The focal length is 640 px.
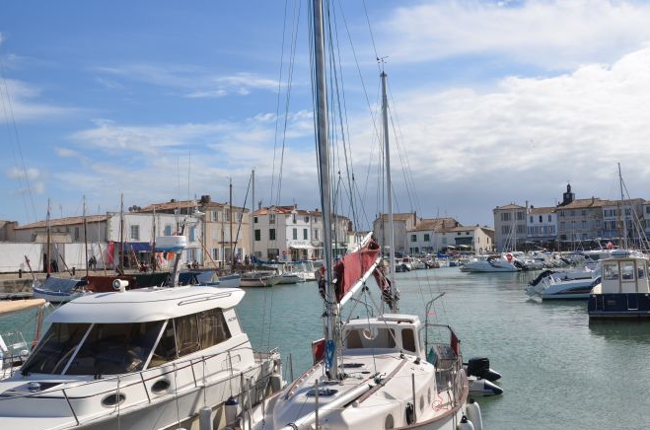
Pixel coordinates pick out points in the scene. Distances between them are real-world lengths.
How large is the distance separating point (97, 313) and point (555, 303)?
137ft

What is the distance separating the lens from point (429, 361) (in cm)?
1769

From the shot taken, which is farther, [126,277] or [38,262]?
[38,262]

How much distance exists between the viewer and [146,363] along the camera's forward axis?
42.3 feet

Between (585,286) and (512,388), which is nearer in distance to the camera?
(512,388)

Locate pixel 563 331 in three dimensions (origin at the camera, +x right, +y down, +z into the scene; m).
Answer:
(12.65, 6.19, 33.48)

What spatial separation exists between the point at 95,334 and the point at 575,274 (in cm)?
4617

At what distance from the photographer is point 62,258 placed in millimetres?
66038

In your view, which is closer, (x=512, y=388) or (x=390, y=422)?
(x=390, y=422)

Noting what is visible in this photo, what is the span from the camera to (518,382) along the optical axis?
71.7 feet

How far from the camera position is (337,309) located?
12.5 m

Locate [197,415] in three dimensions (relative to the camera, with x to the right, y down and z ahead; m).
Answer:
(-2.63, 4.16, 13.40)

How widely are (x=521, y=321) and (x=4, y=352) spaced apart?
28090 millimetres

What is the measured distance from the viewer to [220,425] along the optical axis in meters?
14.1

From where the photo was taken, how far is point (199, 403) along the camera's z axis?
13.4m

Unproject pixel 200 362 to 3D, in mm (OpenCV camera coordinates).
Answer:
(-2674, 3177, 13903)

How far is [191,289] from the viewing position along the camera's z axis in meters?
15.6

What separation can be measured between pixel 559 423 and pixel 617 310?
2061 cm

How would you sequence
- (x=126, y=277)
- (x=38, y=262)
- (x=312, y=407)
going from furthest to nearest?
1. (x=38, y=262)
2. (x=126, y=277)
3. (x=312, y=407)

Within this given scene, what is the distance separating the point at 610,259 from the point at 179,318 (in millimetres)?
30717

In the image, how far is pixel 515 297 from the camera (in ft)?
178

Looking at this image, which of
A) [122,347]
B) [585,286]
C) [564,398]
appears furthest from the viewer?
[585,286]

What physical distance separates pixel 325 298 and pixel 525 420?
8461mm
